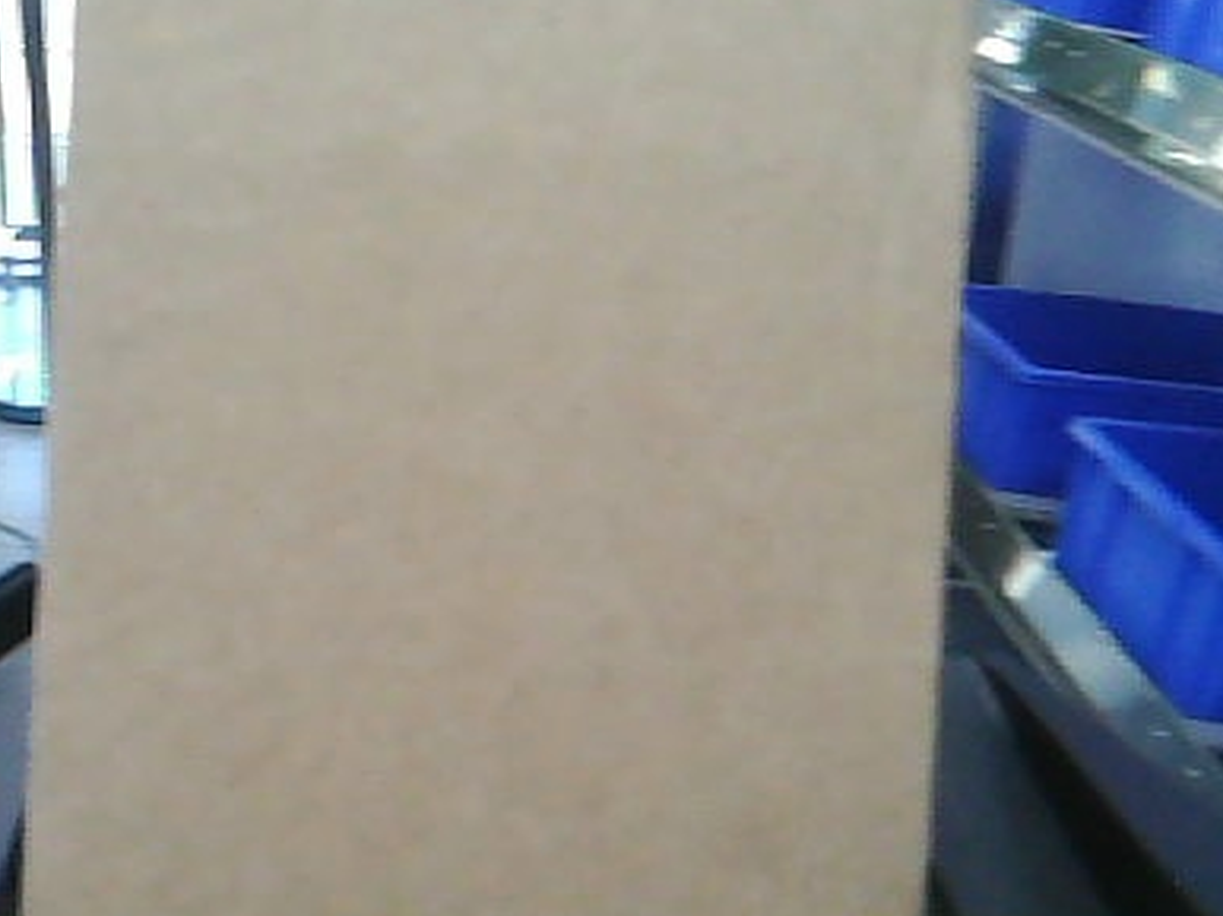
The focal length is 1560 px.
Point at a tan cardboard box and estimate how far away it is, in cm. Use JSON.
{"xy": [502, 261], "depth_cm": 8.1}
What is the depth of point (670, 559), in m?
0.08
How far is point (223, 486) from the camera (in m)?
0.08
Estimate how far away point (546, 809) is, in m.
0.08
